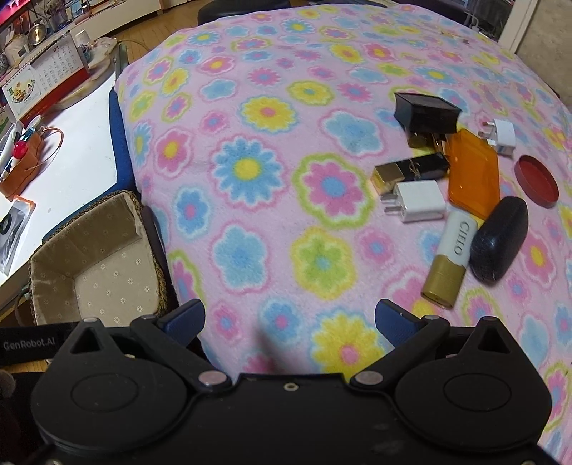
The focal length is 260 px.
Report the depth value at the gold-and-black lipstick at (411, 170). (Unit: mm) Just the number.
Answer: 214
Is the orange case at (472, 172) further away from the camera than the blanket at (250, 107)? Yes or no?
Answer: no
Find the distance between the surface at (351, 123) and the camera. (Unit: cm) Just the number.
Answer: 26
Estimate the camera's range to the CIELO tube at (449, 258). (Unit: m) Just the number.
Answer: 0.18
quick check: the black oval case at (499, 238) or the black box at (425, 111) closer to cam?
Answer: black oval case
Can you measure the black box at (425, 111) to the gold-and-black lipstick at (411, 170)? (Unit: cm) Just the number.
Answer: 7
